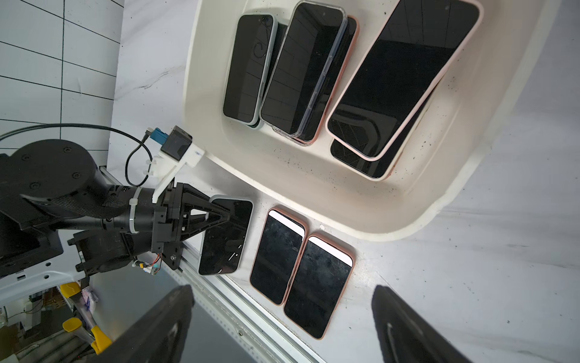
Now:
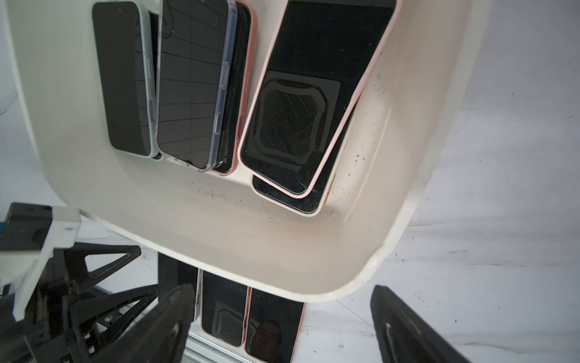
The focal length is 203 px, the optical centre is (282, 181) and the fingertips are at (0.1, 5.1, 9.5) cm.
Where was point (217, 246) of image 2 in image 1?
[292, 191]
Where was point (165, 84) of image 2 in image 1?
[277, 71]
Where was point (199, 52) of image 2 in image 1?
[302, 54]
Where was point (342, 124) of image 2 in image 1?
[417, 107]
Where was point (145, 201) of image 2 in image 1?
[238, 153]
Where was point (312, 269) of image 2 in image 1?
[371, 222]
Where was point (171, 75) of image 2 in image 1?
[281, 67]
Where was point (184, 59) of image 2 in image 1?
[291, 57]
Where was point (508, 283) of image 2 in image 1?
[572, 289]
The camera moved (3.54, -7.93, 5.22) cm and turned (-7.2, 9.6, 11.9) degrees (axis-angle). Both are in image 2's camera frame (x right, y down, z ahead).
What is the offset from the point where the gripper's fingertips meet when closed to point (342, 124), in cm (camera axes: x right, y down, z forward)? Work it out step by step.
In image 1: (417, 107)
Lens distortion: small
Without the rotation = (417, 107) rotated by (7.2, -9.6, -11.9) degrees = (360, 62)
Disparity in y = 62 - 124 = -62 px
Pixels from centre = 62 - 181 = -119 px
Depth = (focal length * move down - pixels from centre * move ahead) / disparity = (203 * (-7.93) - (-119) * 5.22) / (-62) = (-1609.79 - (-621.18)) / (-62) = -988.61 / (-62) = 15.9 cm
Right of the camera ~ 4.7 cm
Down from the camera ~ -4.2 cm
Offset = (right, down, depth) - fingertips = (4.7, -4.2, 15.9) - (0.1, 5.1, 9.5) = (4.6, -9.3, 6.4) cm
Between the fingers? no
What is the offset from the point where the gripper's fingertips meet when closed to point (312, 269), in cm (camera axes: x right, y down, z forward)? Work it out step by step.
In image 1: (371, 222)
Lens distortion: small
Without the rotation = (371, 222) rotated by (7.2, -9.6, -11.9) degrees = (336, 180)
Disparity in y = 180 - 269 = -89 px
Pixels from centre = 180 - 181 = -1 px
Depth = (focal length * move down - pixels from centre * move ahead) / disparity = (203 * (-7.93) - (-1) * 5.22) / (-89) = (-1609.79 - (-5.22)) / (-89) = -1604.57 / (-89) = 18.0 cm
Right of the camera ~ 2.6 cm
Down from the camera ~ 7.3 cm
Offset = (right, down, depth) - fingertips = (2.6, 7.3, 18.0) - (0.1, 5.1, 9.5) = (2.5, 2.2, 8.5) cm
Between the fingers? no
